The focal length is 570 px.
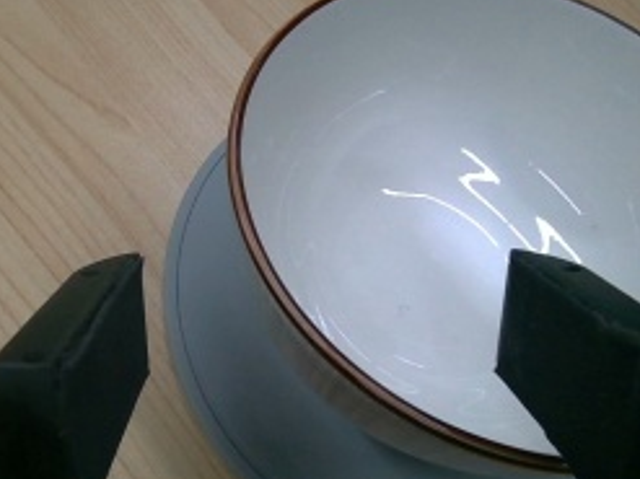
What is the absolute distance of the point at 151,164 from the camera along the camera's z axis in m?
0.18

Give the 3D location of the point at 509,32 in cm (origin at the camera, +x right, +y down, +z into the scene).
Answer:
(4.5, -5.0, 13.9)

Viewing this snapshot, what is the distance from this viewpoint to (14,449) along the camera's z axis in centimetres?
6.4

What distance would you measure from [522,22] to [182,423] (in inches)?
5.19

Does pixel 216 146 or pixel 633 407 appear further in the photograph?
pixel 216 146

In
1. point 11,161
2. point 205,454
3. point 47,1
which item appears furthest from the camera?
point 47,1

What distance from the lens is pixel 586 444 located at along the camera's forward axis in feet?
0.26

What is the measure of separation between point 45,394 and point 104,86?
15.4 centimetres

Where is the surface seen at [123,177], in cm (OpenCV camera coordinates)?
(-6.3, -2.0, 17.6)

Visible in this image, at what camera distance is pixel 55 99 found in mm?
185

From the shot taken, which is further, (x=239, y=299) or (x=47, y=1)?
(x=47, y=1)

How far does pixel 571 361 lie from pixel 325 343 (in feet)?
0.12

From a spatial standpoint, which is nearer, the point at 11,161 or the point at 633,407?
the point at 633,407

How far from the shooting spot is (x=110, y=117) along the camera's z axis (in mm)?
186

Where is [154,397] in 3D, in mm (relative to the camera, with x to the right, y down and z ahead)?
(-45, 43, 148)

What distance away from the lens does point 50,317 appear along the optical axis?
74mm

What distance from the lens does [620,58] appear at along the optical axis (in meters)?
0.14

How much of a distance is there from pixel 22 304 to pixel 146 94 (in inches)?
3.29

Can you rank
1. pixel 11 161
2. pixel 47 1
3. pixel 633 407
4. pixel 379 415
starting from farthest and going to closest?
pixel 47 1 > pixel 11 161 > pixel 379 415 > pixel 633 407

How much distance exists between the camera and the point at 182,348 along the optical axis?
0.499 feet

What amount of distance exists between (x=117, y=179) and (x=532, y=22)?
4.93 inches

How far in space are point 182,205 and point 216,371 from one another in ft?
0.17

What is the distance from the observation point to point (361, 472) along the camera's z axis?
0.15m
